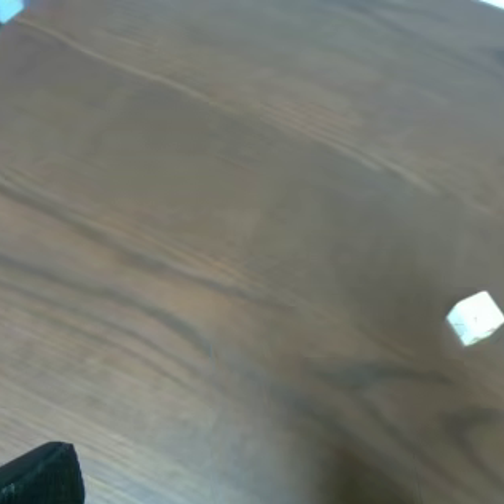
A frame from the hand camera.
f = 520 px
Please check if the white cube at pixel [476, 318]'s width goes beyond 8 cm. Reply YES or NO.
NO

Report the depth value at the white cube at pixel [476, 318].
The white cube at pixel [476, 318] sits about 423 mm away.

